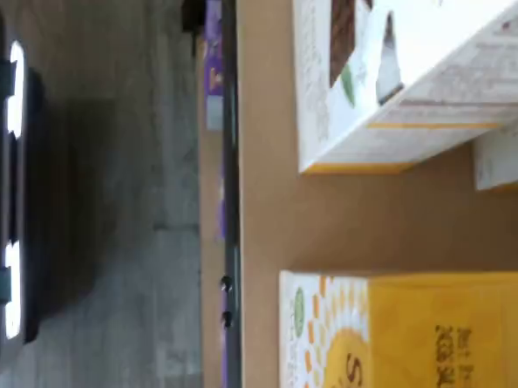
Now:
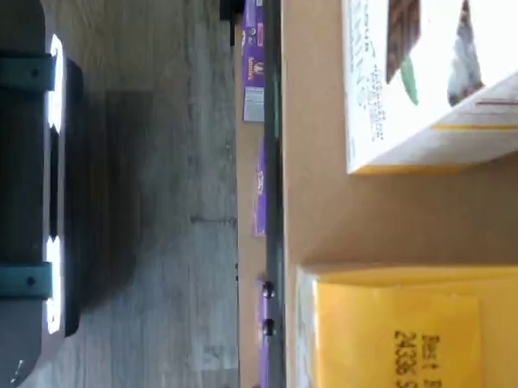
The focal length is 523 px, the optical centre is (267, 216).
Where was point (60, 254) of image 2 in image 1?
[20, 258]
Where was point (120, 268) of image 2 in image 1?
[81, 275]
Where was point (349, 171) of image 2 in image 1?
[300, 170]
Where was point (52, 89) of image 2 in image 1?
[12, 94]
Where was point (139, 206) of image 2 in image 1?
[101, 213]
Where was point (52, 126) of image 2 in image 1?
[11, 132]
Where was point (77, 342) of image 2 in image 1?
[37, 349]
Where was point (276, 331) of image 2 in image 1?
[233, 323]
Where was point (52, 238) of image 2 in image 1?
[12, 243]
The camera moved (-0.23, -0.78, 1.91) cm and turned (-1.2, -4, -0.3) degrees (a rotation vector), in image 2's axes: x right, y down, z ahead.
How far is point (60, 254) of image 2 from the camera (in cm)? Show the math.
Same point in image 1: (20, 258)
Lens distortion: small
Without the rotation = (20, 258) rotated by (1.2, 4, 0.3) degrees = (63, 245)
Shift in y = 245 - 254 = -9 px, too small to triangulate
Depth by eye ~ 67.8 cm
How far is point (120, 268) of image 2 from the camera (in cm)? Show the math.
Same point in image 1: (81, 275)
Lens distortion: small
Without the rotation = (81, 275) rotated by (1.2, 4, 0.3) degrees = (121, 262)
Shift in y = 262 - 268 = -6 px, too small to triangulate
Depth by eye ~ 94.4 cm
